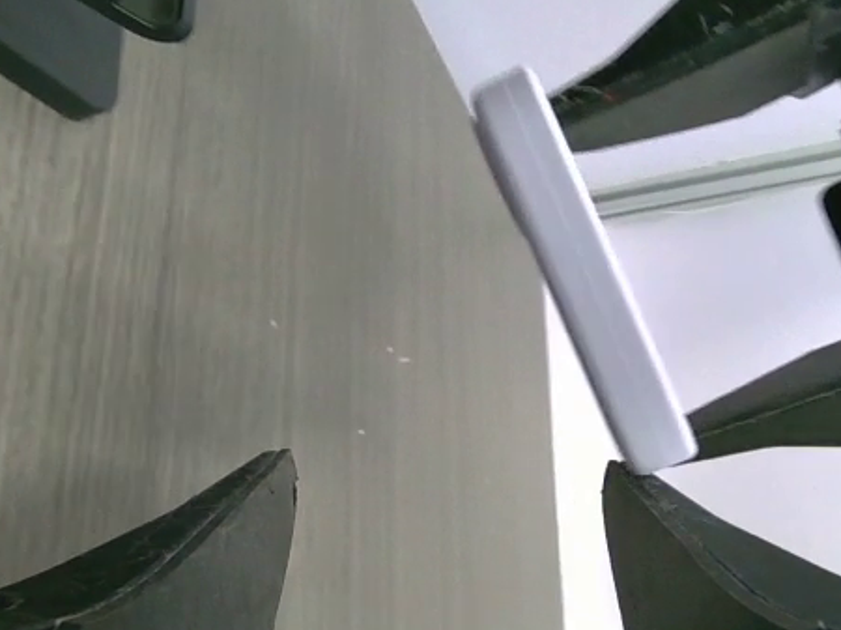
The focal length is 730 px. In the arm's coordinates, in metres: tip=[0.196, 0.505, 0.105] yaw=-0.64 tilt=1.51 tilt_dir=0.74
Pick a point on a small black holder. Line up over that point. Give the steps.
Small black holder: pixel (40, 6)
Where the gripper would land: (99, 512)
Gap right in the image ≈ -0.062 m
Gap up in the image ≈ 0.098 m
Image right, in the arm's axes = (cos(yaw), sin(yaw)) = (cos(-0.64), sin(-0.64)) = (0.802, -0.597)
Image up, in the arm's axes = (-sin(yaw), cos(yaw)) = (0.597, 0.802)
Move = gap right × image right + gap up × image up = -0.062 × (0.802, -0.597) + 0.098 × (0.597, 0.802) = (0.009, 0.116) m
Target = tip + move = (0.196, 0.505) + (0.009, 0.116) = (0.205, 0.621) m
Distance to move = √(0.009² + 0.116²) = 0.116 m
Already lined up (within 0.02 m)? 0.116 ≥ 0.02, so no
